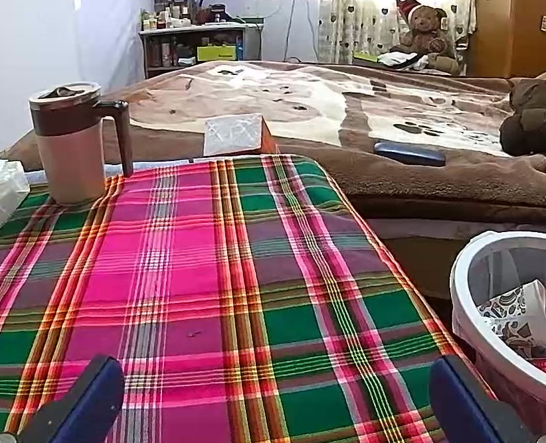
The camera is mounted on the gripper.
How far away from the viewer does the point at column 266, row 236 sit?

14.9 inches

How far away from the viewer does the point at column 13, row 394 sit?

8.2 inches

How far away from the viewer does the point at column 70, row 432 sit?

2.9 inches

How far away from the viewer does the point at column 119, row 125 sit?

16.8 inches

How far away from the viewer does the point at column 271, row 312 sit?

11.4 inches

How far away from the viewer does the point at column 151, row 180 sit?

19.5 inches

